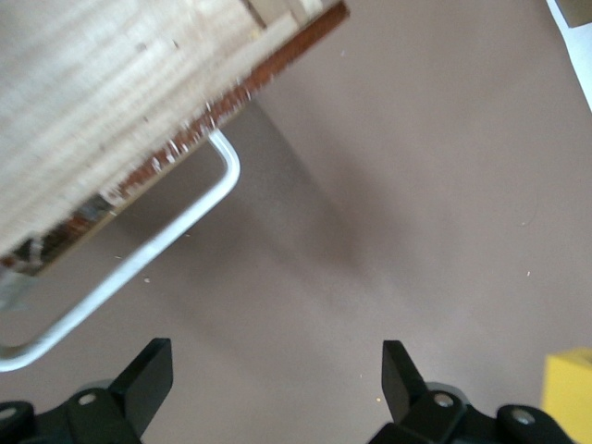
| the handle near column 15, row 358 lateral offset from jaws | left by 13 cm |
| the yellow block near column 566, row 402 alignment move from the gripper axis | right by 17 cm / down by 5 cm |
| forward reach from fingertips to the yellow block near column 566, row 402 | 5 cm |
